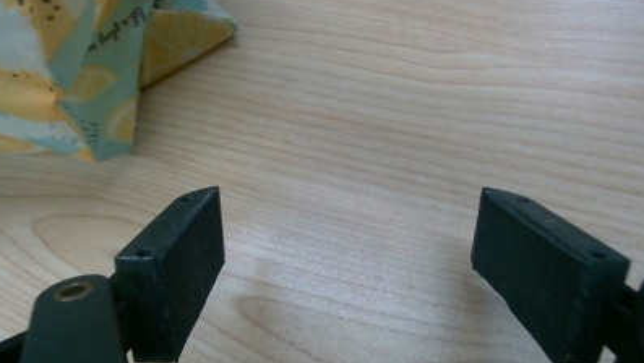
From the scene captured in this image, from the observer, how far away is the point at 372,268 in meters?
0.117

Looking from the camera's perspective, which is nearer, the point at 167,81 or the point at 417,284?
the point at 417,284

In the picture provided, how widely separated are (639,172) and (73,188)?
213 millimetres

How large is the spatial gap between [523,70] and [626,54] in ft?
0.142

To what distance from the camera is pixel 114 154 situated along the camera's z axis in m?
0.135

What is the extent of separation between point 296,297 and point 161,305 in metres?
0.057

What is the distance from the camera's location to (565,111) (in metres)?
0.139

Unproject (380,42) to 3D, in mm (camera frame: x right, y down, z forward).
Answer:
(27, -65, 165)

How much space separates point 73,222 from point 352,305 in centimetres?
11.1

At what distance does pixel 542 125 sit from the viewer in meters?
0.136

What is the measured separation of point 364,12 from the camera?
176mm

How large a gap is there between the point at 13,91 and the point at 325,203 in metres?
0.111

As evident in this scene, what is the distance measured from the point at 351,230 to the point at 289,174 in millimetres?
33

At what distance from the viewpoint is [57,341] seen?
1.93 inches

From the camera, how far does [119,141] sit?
0.443ft

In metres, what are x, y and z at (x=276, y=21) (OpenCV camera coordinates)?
(-0.023, -0.081, 0.179)

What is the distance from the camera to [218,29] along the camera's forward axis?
0.165 metres

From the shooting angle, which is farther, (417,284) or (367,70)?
(367,70)

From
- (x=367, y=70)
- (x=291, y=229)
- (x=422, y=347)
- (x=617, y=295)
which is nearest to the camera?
(x=617, y=295)

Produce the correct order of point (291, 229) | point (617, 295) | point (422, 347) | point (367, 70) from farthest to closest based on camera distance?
1. point (367, 70)
2. point (291, 229)
3. point (422, 347)
4. point (617, 295)

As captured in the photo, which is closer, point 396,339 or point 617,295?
point 617,295

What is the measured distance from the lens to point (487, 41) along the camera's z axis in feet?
0.524

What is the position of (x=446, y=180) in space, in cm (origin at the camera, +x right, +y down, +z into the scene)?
(4.5, 0.0, 12.9)
